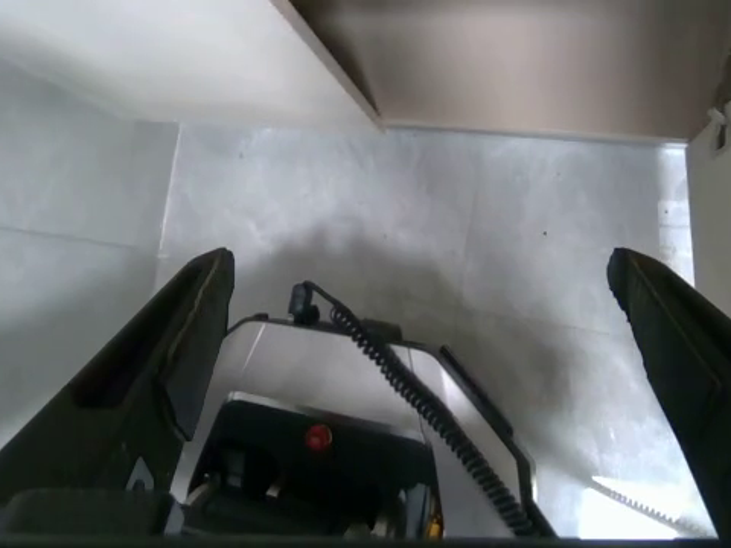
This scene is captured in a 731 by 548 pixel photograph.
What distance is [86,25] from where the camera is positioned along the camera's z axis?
481mm

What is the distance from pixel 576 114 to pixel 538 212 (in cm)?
17.1

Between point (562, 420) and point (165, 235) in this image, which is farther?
point (165, 235)

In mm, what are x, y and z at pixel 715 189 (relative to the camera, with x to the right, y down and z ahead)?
(354, -86, 487)

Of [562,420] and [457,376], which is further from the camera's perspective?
[562,420]

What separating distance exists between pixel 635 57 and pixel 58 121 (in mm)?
790

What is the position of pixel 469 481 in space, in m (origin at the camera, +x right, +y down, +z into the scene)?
(0.110, 0.218, 0.520)

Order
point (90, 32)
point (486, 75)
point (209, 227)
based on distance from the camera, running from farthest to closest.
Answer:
point (209, 227)
point (486, 75)
point (90, 32)

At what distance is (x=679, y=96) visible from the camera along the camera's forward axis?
0.572 m

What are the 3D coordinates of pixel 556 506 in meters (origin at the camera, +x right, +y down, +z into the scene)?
(0.278, 0.338, 0.712)

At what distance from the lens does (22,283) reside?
731 mm

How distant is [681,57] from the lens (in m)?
0.571

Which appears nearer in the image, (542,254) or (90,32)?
(90,32)

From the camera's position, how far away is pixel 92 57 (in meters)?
0.566

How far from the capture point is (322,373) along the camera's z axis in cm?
56.8

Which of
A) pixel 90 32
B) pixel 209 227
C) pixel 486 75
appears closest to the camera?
pixel 90 32

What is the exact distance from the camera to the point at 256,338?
601 mm

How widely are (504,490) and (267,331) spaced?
0.317 meters

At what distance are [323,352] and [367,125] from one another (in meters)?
0.304

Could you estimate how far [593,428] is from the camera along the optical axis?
70.0 centimetres

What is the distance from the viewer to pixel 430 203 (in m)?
0.800

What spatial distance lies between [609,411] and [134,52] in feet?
2.452

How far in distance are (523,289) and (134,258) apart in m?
0.676
